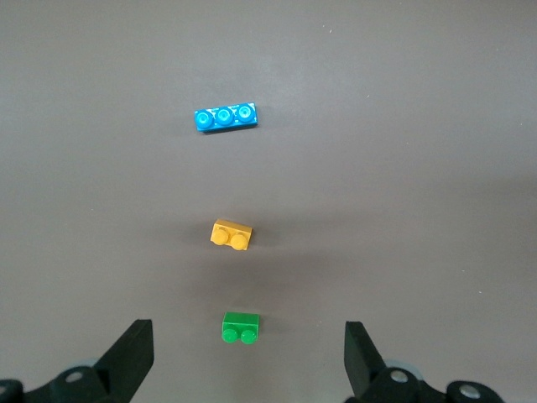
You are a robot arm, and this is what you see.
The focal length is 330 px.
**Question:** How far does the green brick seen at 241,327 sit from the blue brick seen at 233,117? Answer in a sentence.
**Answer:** distance from the blue brick seen at 233,117 to the green brick seen at 241,327 is roughly 35.4 cm

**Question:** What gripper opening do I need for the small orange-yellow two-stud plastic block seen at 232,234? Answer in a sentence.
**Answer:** The estimated width of the small orange-yellow two-stud plastic block seen at 232,234 is 3.9 cm.

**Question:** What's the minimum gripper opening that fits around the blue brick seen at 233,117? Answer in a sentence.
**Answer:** The span of the blue brick seen at 233,117 from edge to edge is 3.4 cm.

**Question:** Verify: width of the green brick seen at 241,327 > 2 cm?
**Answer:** yes

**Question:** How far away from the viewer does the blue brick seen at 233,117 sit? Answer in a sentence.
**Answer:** Relative to the camera, the blue brick seen at 233,117 sits at a depth of 49.4 cm.

